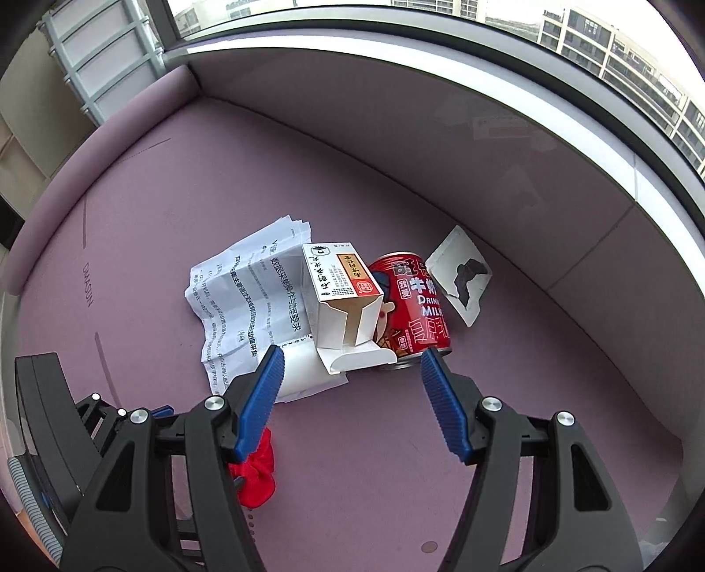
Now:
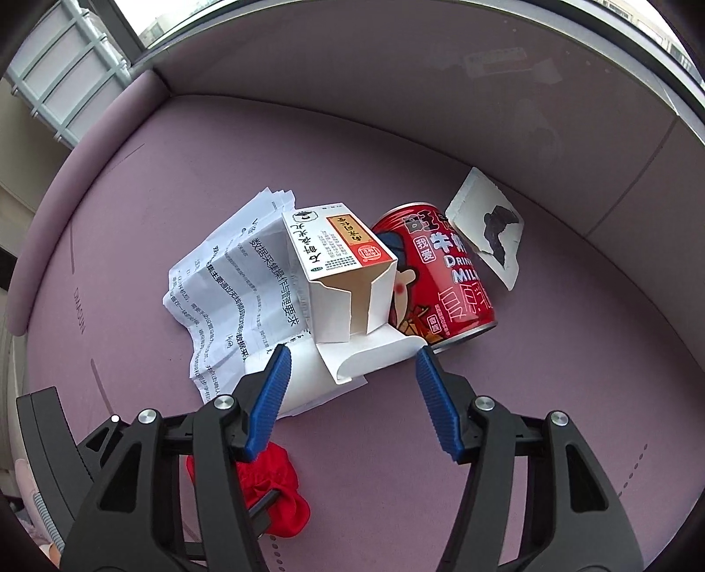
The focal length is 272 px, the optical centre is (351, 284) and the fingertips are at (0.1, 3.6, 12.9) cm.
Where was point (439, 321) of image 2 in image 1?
[407, 341]
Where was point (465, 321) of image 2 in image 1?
[425, 344]
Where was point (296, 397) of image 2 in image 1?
[292, 386]
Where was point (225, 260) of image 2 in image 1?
[247, 271]
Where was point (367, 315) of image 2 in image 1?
[357, 332]
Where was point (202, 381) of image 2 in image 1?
[211, 365]
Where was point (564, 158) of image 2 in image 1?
[535, 223]
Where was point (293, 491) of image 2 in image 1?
[268, 465]
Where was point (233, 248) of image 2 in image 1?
[255, 262]
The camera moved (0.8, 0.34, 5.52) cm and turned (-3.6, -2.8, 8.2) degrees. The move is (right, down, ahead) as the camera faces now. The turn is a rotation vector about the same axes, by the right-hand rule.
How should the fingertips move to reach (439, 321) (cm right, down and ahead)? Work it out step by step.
Same point in image 1: (407, 341)
Lens distortion: too large to triangulate
Depth by eye ≈ 13.0 cm
Right of the camera ≈ 4.4 cm
Down from the camera ≈ 1.9 cm
From the fingertips = (right, down, depth) - fingertips = (4.4, 1.9, 13.0) - (0.1, 3.6, 12.9) = (4.3, -1.7, 0.1) cm
If I closed now, would that point be between the fingertips? maybe
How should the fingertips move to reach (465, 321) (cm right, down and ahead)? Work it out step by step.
Same point in image 1: (425, 344)
Lens distortion: too large to triangulate
Depth by eye ≈ 12.6 cm
Right of the camera ≈ 5.6 cm
Down from the camera ≈ 1.9 cm
From the fingertips = (right, down, depth) - fingertips = (5.6, 1.9, 12.6) - (0.1, 3.6, 12.9) = (5.5, -1.7, -0.3) cm
If I closed now, would that point be between the fingertips? no
